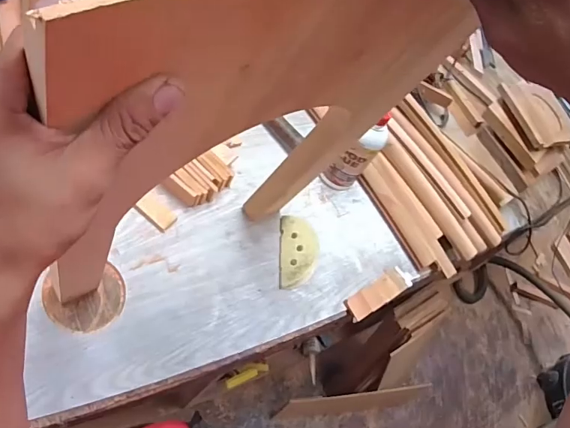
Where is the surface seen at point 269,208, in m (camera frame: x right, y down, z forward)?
(-0.024, -0.008, 0.695)

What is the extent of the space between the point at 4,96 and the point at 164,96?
0.231 feet

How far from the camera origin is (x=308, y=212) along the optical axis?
2.576ft

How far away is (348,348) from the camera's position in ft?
4.053

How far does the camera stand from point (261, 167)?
2.620 feet

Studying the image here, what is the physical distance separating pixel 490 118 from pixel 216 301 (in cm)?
78.6

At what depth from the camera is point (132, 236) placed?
0.641m

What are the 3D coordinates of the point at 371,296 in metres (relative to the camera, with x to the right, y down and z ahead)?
(0.145, 0.132, 0.742)

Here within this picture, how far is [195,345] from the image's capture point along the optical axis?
1.978 feet

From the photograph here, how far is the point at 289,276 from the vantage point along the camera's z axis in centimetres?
69.0

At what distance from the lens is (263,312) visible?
2.191ft

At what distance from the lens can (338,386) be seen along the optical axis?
1435mm

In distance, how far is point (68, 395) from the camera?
0.500 m

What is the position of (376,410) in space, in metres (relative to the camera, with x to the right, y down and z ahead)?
(0.352, 0.686, 1.534)
